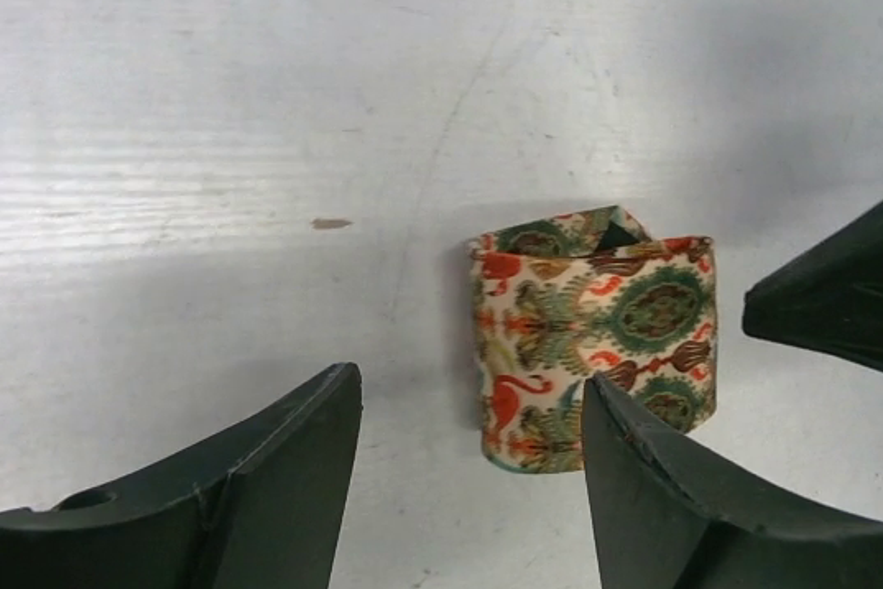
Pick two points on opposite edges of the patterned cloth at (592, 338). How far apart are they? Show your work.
Real span ≈ 8.3 cm
Edge pixels: (477, 346), (715, 331)
Span in the image = √((715 - 477)² + (346 - 331)²) = 238 px
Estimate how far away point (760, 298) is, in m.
0.204
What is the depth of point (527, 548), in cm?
25.3
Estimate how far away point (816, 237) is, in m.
0.317
